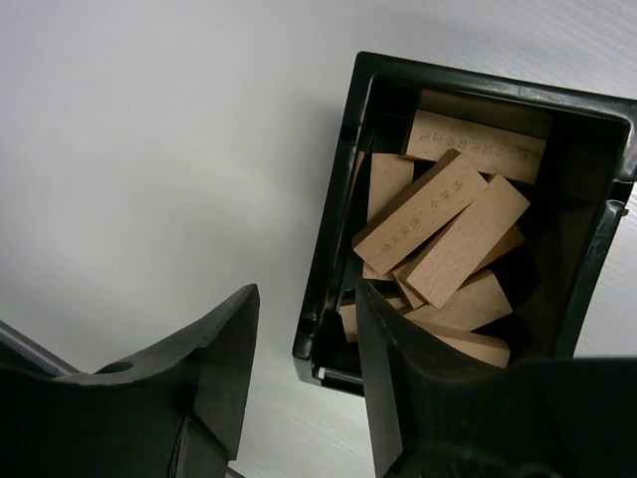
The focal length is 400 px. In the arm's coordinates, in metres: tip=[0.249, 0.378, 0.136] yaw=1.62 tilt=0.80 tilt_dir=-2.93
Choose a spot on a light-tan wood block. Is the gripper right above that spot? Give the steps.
Light-tan wood block: pixel (499, 151)
Where the gripper would land: (319, 279)
Gap right in the picture ≈ 0.089 m
Gap up in the picture ≈ 0.060 m
Picture right, in the arm's axes = (cos(yaw), sin(yaw)) = (cos(1.62), sin(1.62)) = (-0.049, 0.999)
Picture up, in the arm's axes = (-sin(yaw), cos(yaw)) = (-0.999, -0.049)
Move = gap right · picture right + gap up · picture up = 0.089 · (-0.049, 0.999) + 0.060 · (-0.999, -0.049) = (-0.064, 0.086) m
Goal = tip + move = (0.249, 0.378) + (-0.064, 0.086) = (0.185, 0.464) m
Distance to move = √((-0.064)² + 0.086²) = 0.107 m
Lined up (within 0.02 m)? 0.107 ≥ 0.02, so no
